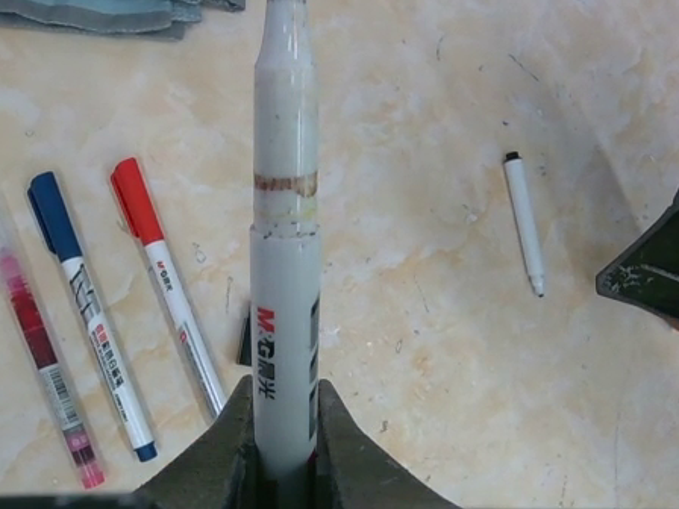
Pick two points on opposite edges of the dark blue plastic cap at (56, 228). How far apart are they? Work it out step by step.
Physical size ~ 4.0 cm
Opposite edges: (37, 177), (68, 257)
Apparent size = sqrt((68 - 37)**2 + (257 - 177)**2) = 86 px
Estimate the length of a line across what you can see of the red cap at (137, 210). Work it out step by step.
Physical size ~ 4.0 cm
Opposite edges: (120, 163), (149, 242)
Apparent size = sqrt((149 - 120)**2 + (242 - 163)**2) = 84 px
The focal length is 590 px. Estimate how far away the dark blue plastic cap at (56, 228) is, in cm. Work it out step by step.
Distance from the camera = focal length * physical size / apparent size = 590 * 4.0 / 86 = 27.4 cm
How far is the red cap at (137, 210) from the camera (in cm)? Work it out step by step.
Distance from the camera = focal length * physical size / apparent size = 590 * 4.0 / 84 = 28.1 cm
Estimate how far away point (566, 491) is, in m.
0.335
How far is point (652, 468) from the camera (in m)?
0.350
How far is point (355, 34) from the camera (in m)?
0.327
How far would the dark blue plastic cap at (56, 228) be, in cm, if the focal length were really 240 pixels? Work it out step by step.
Distance from the camera = focal length * physical size / apparent size = 240 * 4.0 / 86 = 11.2 cm
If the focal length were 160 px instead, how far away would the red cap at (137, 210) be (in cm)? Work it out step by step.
Distance from the camera = focal length * physical size / apparent size = 160 * 4.0 / 84 = 7.6 cm
